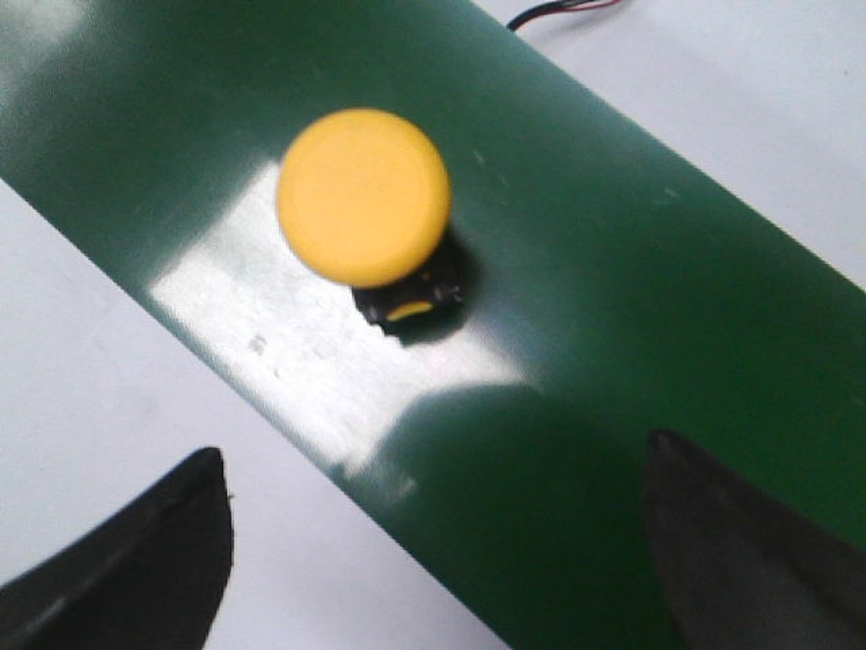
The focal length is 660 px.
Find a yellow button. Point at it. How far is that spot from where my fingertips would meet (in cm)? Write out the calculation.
Where the fingertips would meet: pixel (446, 492), depth ≈ 11.7 cm
Yellow button: pixel (366, 188), depth ≈ 14.6 cm
Ahead = object depth − fingertip depth = 14.6 − 11.7 = 2.9 cm
Right of the fingertips ≈ -1.7 cm
Down from the fingertips ≈ -5.8 cm
Total distance = √(ahead² + right² + down²) = √(2.9² + (-1.7)² + (-5.8)²) = 6.7 cm
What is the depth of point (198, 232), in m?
0.219
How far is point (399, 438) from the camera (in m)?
0.206
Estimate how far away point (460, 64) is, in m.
0.220
